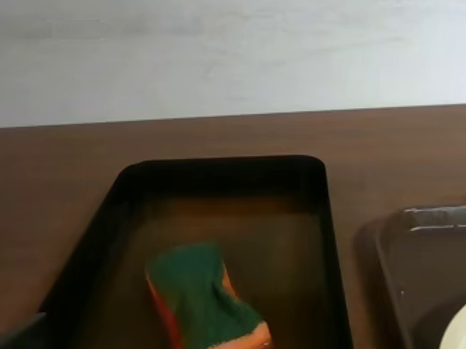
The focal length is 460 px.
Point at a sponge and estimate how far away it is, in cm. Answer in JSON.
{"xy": [218, 330], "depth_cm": 28.0}
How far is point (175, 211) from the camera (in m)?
0.431
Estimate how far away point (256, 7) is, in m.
0.554
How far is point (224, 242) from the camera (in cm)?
38.8
